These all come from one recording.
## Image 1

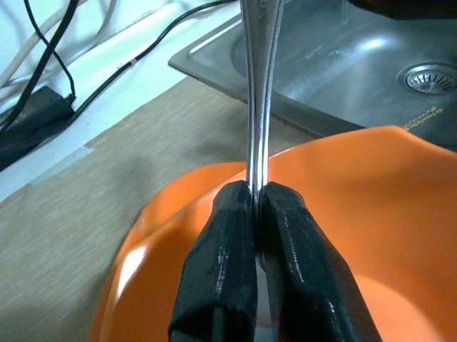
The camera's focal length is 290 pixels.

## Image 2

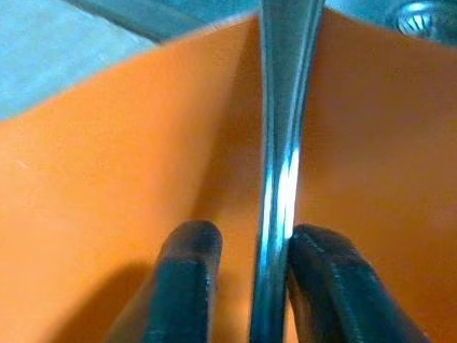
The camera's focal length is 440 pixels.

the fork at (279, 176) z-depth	9.9 centimetres.
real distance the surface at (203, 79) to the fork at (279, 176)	3.5 centimetres.
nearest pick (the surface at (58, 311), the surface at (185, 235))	The surface at (185, 235).
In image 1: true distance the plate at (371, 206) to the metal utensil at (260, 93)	9.2 centimetres.
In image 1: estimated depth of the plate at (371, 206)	15.1 centimetres.
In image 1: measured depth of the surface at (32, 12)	29.5 centimetres.
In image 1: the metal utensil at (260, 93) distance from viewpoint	10.3 centimetres.
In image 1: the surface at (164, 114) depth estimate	31.9 centimetres.
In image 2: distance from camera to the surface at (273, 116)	10.3 centimetres.
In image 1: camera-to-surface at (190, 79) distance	35.1 centimetres.
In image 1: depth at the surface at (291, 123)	26.4 centimetres.
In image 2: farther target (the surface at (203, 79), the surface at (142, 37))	The surface at (142, 37).
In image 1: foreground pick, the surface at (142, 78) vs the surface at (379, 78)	The surface at (142, 78).
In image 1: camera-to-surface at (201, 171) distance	22.6 centimetres.
